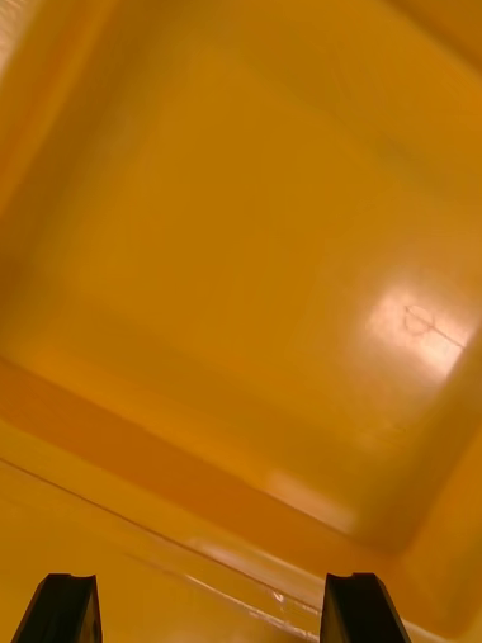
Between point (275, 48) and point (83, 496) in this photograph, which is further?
point (275, 48)

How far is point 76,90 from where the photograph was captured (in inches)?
9.91

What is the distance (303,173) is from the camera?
0.28m

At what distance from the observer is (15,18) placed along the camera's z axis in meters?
0.19

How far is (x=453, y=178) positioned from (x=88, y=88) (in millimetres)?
204

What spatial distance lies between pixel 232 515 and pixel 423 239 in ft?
0.61

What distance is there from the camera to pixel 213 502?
0.24 m

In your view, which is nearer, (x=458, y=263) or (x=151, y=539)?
(x=151, y=539)

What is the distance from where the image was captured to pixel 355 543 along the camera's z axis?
12.02 inches

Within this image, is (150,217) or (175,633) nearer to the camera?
(150,217)

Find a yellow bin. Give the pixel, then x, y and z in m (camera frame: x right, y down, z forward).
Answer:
(247, 297), at (0.004, -0.013, 0.279)

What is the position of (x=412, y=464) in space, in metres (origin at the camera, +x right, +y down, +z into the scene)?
(0.105, 0.088, 0.309)

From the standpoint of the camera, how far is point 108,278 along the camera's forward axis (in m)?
0.26

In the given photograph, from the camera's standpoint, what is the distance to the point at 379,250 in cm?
29.0

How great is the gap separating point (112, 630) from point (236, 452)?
13.2 centimetres

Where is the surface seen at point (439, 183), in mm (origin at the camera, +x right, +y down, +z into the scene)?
(112, -78, 292)

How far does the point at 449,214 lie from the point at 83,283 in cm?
20.9

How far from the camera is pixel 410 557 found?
0.31 meters
